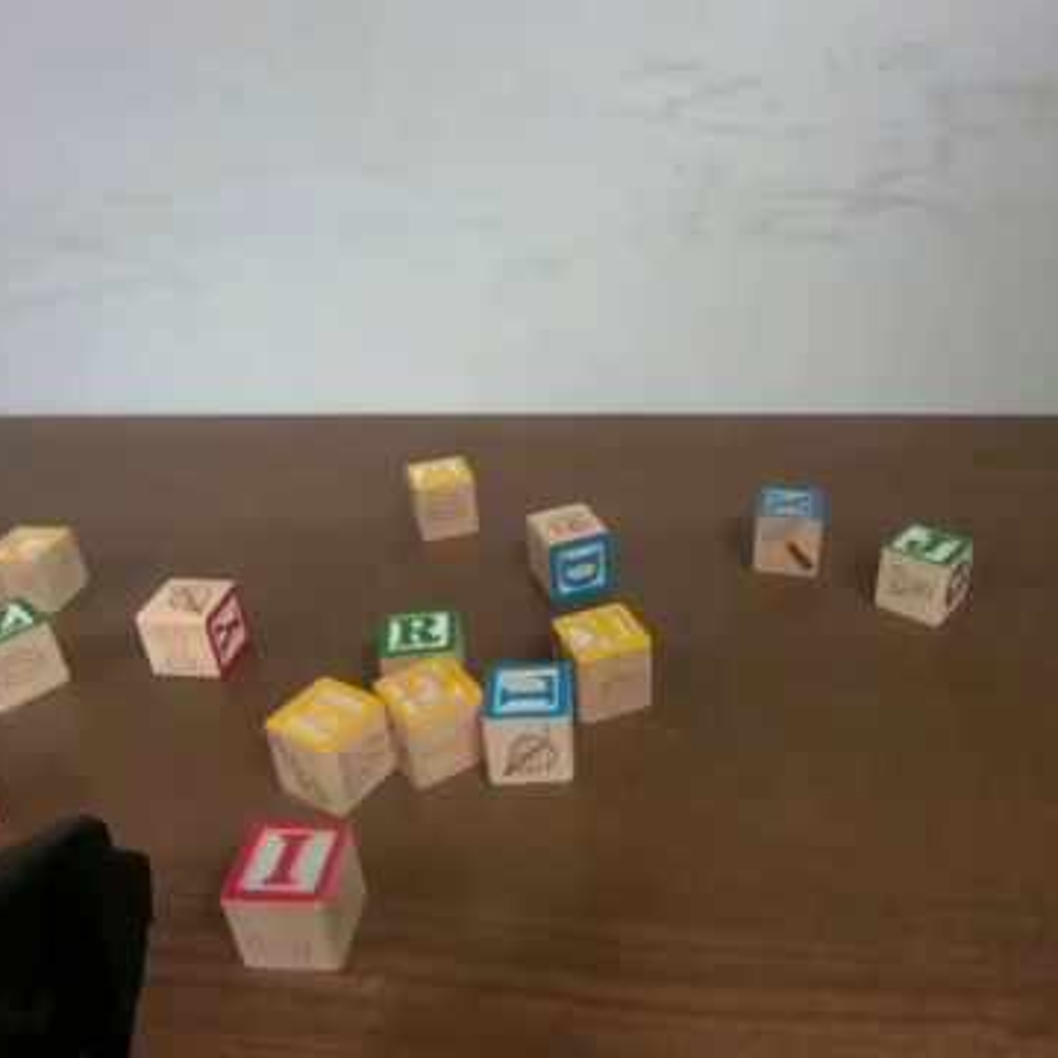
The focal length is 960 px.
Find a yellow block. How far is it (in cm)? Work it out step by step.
Pixel: (324, 715)
Endpoints: (292, 740), (360, 689)
Size in the image = sqrt((360 - 292)^2 + (740 - 689)^2) = 85 px
Actual size: about 2.9 cm
Distance = focal length * actual size / size in the image = 960 * 2.9 / 85 = 32.8 cm
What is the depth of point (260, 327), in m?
0.626
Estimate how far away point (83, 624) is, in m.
0.442
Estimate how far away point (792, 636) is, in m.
0.411
